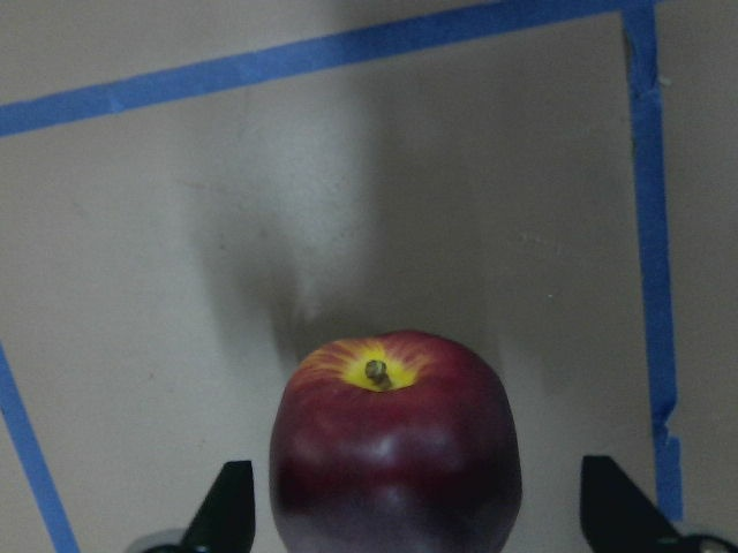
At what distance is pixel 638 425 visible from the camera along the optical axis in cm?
18.6

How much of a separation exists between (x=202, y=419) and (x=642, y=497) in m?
0.14

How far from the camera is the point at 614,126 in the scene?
159 mm

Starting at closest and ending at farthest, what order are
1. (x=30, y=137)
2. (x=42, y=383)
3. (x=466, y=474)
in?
1. (x=466, y=474)
2. (x=30, y=137)
3. (x=42, y=383)

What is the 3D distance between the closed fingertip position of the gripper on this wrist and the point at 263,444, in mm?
57

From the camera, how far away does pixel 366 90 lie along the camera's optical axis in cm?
15.5

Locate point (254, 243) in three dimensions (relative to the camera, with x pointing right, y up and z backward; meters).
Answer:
(-0.037, 0.011, -0.167)

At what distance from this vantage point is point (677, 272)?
6.75 inches

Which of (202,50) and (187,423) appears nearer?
(202,50)

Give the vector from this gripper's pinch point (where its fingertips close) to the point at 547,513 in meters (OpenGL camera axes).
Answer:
(0.052, -0.028, -0.035)

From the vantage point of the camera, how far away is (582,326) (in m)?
0.18

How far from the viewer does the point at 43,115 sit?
15.6 cm

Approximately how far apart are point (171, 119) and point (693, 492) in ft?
0.72

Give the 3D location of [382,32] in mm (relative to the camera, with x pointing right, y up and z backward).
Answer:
(3, 70, -152)

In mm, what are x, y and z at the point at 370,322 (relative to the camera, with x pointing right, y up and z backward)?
(0, -14, -175)

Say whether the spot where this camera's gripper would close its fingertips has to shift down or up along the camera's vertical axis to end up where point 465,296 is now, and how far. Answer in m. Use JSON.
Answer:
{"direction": "up", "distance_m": 0.052}

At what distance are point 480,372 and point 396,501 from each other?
44 mm

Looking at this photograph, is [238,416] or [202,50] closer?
[202,50]

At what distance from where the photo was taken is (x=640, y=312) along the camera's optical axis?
6.89 inches

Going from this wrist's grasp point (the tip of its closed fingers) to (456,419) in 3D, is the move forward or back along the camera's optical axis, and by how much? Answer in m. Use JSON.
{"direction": "back", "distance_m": 0.021}

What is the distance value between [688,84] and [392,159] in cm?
8.9

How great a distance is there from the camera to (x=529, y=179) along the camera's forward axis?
0.535ft

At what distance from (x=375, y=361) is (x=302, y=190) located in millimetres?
56

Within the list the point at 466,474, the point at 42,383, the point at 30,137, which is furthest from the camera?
the point at 42,383

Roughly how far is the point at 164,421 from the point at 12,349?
0.06 m

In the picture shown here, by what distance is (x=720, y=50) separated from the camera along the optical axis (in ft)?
0.50

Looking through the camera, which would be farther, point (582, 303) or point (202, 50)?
point (582, 303)
